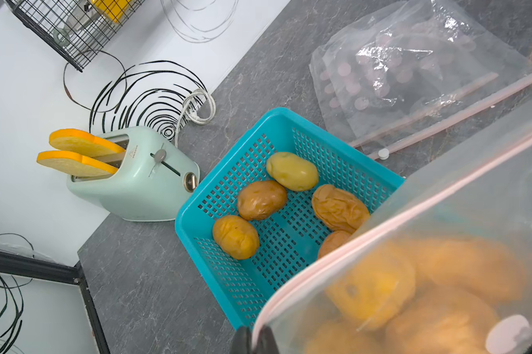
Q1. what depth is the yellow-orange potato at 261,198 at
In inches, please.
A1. 17.5in

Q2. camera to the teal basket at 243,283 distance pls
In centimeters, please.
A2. 41.6cm

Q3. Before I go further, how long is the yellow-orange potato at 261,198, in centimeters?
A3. 8.5cm

